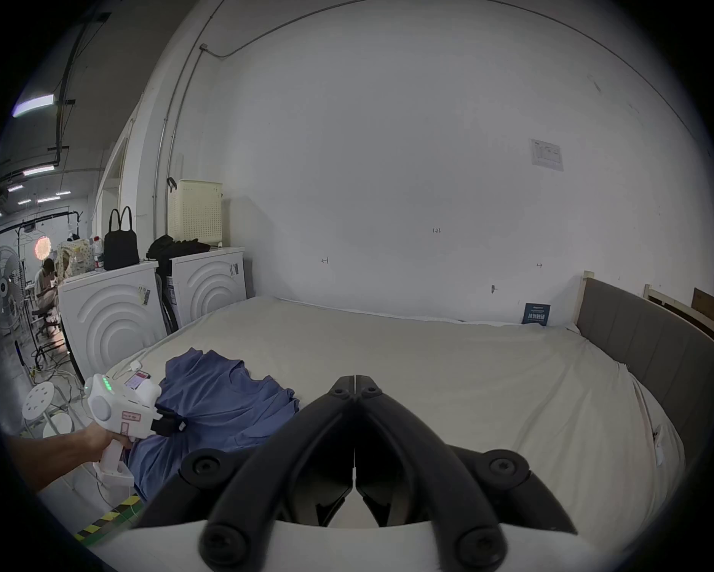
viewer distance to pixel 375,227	121.0 cm
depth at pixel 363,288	131.5 cm
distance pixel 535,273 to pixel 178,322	190.2 cm
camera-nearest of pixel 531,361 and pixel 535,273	pixel 531,361
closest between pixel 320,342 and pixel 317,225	pixel 320,342
